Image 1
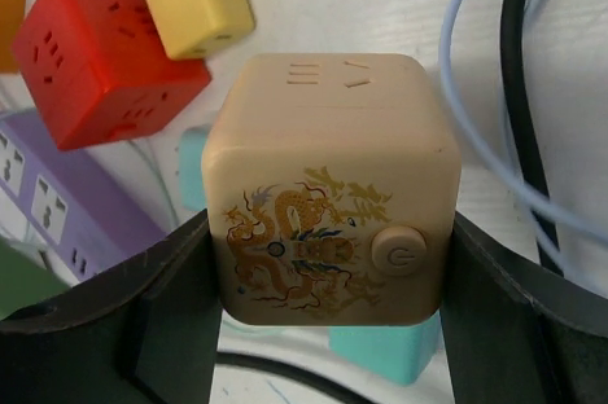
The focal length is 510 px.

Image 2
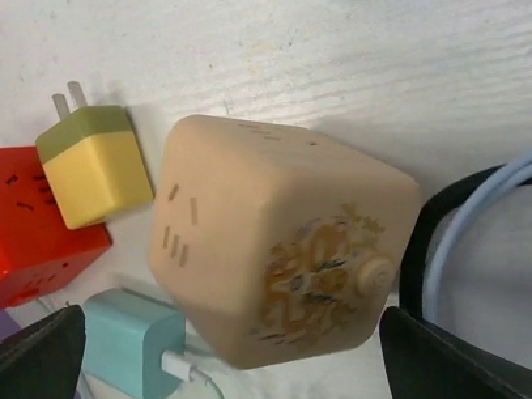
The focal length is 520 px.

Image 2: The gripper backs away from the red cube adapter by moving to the right.
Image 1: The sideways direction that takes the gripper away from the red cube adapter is right.
